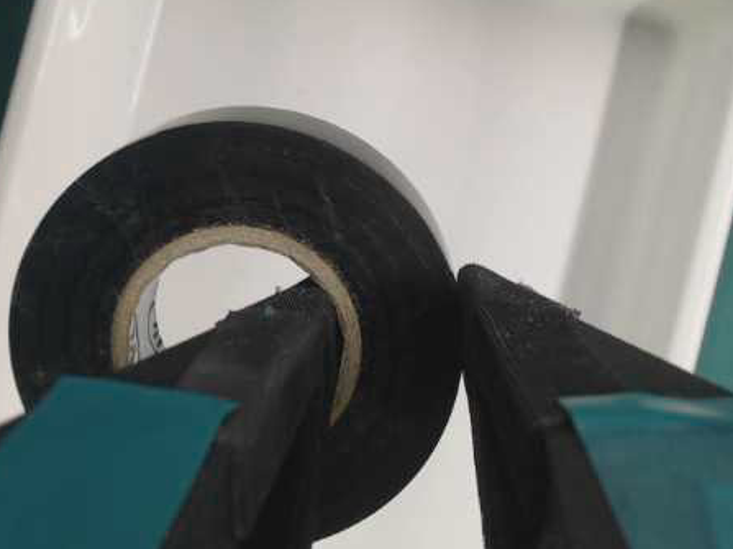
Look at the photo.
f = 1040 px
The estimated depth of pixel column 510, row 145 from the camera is 359 millimetres.
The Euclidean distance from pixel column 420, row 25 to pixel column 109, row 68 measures 108 millimetres.
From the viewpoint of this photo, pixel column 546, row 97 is 358 millimetres away.
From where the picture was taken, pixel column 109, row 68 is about 359 millimetres away.
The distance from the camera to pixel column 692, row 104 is 337 millimetres.
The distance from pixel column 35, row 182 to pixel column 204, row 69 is 71 millimetres.
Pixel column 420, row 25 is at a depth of 362 millimetres.
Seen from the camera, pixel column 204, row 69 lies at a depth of 367 millimetres.
